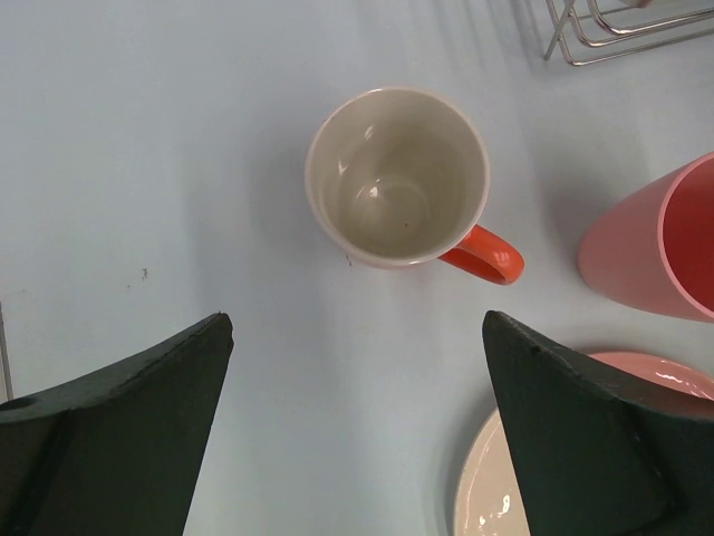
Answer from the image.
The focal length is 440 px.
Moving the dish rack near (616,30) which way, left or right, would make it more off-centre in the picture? right
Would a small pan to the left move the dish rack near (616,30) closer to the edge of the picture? yes
